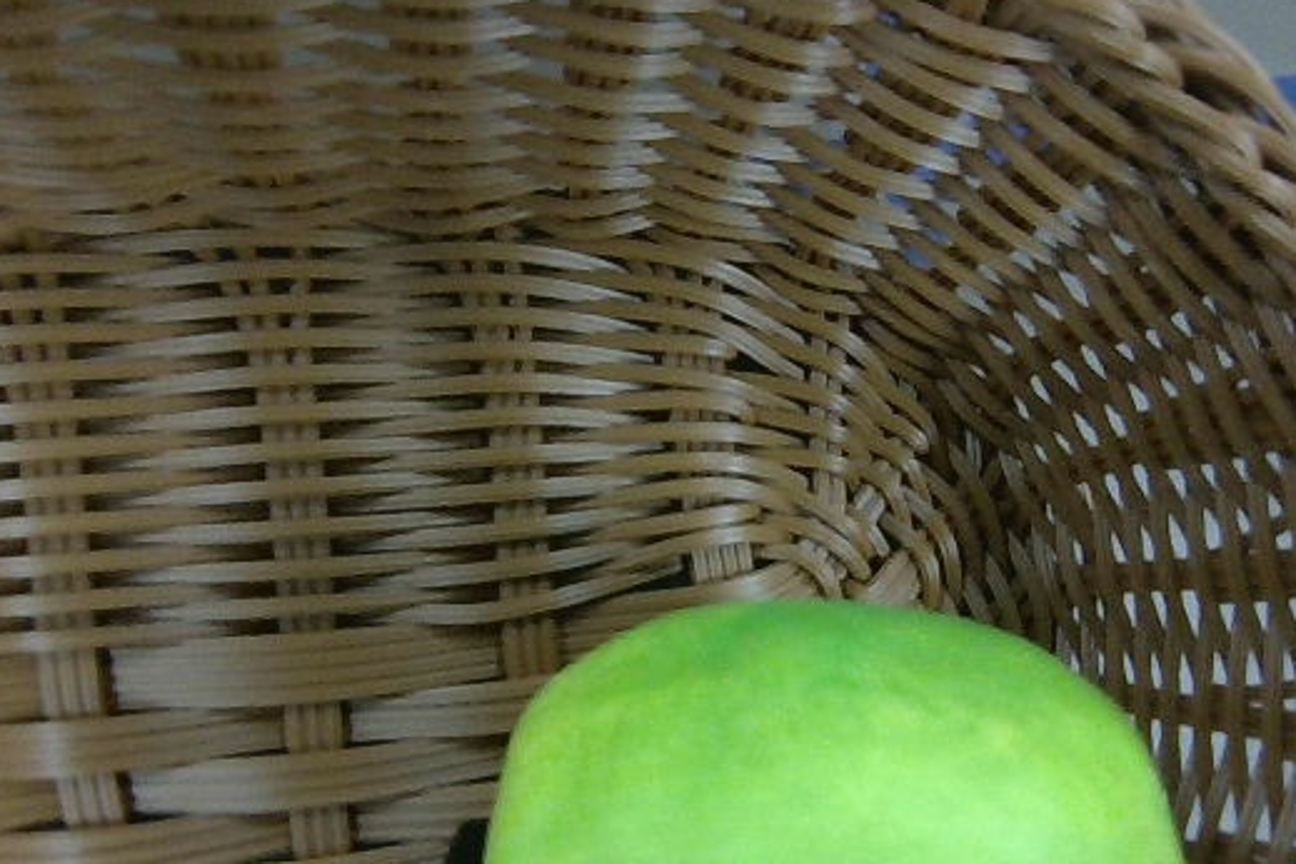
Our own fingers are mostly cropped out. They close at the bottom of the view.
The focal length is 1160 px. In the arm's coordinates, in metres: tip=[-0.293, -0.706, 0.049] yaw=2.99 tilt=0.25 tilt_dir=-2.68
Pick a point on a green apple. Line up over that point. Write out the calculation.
Green apple: at (785, 820)
Spot straight below the gripper: (723, 797)
Error right in the image ≈ -0.012 m, ignoring height (the point only appears right of the landing spot because of the viewpoint)
Error up in the image ≈ 0.020 m
Image right, in the arm's axes = (cos(yaw), sin(yaw)) = (cos(2.99), sin(2.99)) = (-0.989, 0.151)
Image up, in the arm's axes = (-sin(yaw), cos(yaw)) = (-0.151, -0.989)
Move = error right × image right + error up × image up = -0.012 × (-0.989, 0.151) + 0.020 × (-0.151, -0.989) = (0.009, -0.022) m
Goal = tip + move = (-0.293, -0.706) + (0.009, -0.022) = (-0.284, -0.728) m
Length of the move = √(0.009² + (-0.022)²) = 0.024 m
Lined up to begin with (within 0.02 m)? 0.024 ≥ 0.02, so no
